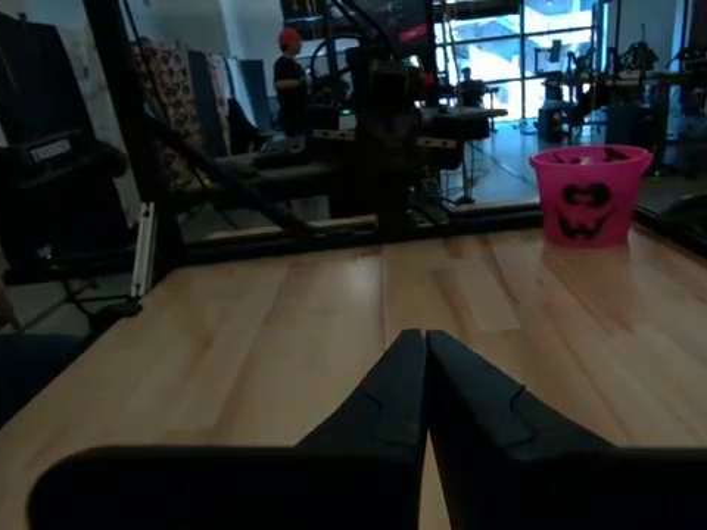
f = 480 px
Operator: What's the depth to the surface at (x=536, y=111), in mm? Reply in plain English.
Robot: In camera coordinates, the surface at (x=536, y=111) has a depth of 4531 mm.
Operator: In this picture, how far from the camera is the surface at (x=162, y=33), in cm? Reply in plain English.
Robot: The camera sees the surface at (x=162, y=33) at a depth of 424 cm.
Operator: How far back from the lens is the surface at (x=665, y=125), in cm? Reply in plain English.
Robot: From the viewpoint of this photo, the surface at (x=665, y=125) is 411 cm away.
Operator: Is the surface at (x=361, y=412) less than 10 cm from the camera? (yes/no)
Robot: Yes
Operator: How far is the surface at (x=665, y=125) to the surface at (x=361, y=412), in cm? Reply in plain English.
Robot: The distance from the surface at (x=665, y=125) to the surface at (x=361, y=412) is 508 cm.
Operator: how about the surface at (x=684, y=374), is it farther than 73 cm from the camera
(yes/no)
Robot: No
